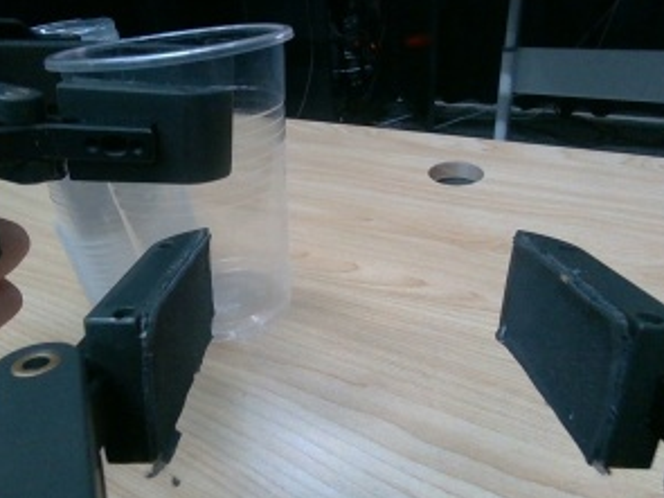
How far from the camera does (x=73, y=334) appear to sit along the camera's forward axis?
0.318 metres

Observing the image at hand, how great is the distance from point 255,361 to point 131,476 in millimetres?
87

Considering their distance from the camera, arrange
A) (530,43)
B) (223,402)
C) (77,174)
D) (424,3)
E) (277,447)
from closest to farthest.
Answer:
(77,174), (277,447), (223,402), (530,43), (424,3)

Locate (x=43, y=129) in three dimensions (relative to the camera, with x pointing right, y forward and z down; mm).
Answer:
(-64, 106, -27)

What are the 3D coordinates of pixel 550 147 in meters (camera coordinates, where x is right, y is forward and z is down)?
(0.215, 0.490, -0.100)

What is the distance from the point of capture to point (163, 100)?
0.111 meters

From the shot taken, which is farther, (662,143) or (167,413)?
(662,143)

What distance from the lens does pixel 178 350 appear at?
0.085 meters

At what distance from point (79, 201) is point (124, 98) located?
0.461ft

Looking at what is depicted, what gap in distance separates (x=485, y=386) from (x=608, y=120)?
2.057 metres

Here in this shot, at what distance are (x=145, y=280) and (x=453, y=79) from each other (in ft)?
7.452

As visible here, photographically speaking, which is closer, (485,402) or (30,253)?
(485,402)

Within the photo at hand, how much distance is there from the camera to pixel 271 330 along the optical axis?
0.309 meters

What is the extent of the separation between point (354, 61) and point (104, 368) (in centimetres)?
204.0

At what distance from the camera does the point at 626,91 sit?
1.530 metres

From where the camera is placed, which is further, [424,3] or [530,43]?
[424,3]

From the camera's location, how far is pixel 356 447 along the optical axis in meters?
0.238

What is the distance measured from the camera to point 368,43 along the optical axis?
2.108 metres

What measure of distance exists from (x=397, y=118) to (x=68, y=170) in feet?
7.080

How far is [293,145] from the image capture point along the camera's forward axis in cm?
54.9

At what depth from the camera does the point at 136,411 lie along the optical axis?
0.073 meters

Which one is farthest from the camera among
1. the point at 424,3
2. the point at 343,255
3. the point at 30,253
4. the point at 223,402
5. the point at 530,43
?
the point at 424,3

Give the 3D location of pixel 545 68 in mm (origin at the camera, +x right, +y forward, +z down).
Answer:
(687, 1593, -580)
